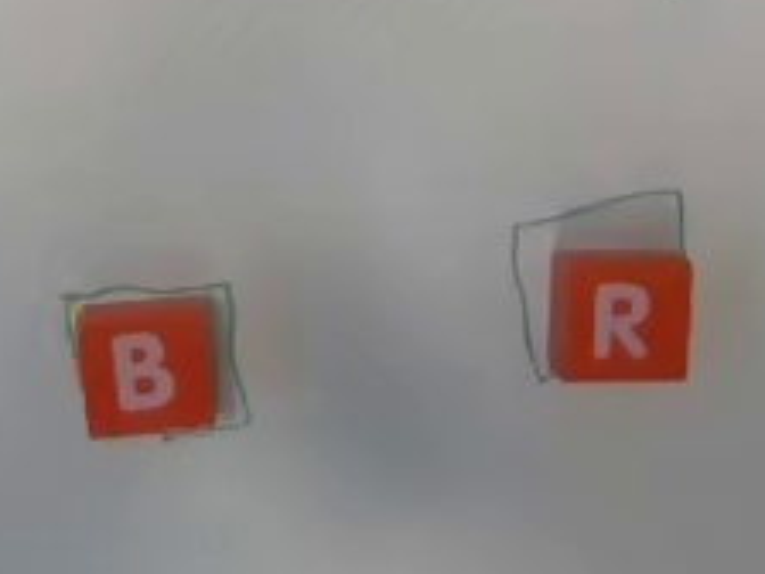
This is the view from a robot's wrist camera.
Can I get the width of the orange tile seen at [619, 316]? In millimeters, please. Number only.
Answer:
33
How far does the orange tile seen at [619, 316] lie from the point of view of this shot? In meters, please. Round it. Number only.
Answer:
0.26
